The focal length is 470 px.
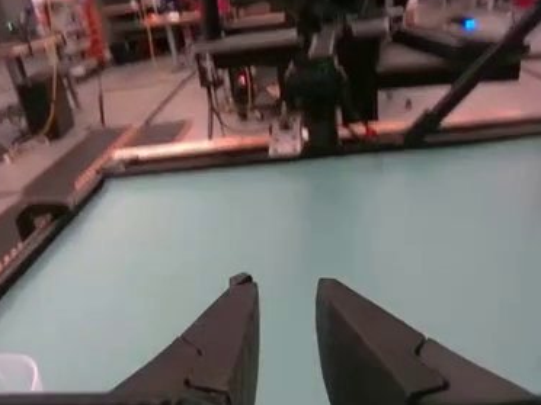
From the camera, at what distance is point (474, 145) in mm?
828

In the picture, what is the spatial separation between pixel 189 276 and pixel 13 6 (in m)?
5.245

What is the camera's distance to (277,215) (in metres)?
0.686

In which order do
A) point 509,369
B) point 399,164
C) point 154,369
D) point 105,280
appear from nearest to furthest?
point 154,369 → point 509,369 → point 105,280 → point 399,164

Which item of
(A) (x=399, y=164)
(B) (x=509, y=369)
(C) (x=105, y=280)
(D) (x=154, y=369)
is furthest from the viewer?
(A) (x=399, y=164)

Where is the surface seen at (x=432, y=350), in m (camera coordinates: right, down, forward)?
(0.024, 0.022, 0.071)

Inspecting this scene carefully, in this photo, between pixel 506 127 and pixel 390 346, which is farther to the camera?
pixel 506 127

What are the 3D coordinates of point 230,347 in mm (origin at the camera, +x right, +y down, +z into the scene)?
(-6, 22, 70)

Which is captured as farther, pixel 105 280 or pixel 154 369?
pixel 105 280

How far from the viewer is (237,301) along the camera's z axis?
0.290 ft

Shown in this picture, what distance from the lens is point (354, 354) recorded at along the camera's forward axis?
3.04 inches

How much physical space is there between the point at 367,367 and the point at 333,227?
57.1 centimetres

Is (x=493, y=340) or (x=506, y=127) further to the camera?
(x=506, y=127)

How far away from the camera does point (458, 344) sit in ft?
1.416

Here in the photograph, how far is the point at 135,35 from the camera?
17.588 feet

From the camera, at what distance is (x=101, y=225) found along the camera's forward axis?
720 mm

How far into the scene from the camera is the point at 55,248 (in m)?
0.669

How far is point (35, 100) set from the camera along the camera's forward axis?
417.1 centimetres

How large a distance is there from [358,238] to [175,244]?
0.246 metres

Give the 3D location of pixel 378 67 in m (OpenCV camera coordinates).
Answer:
(0.304, -0.381, 1.355)

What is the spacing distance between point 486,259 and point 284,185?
33.6cm

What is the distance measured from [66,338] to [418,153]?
2.063 feet

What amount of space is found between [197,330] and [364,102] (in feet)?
4.405
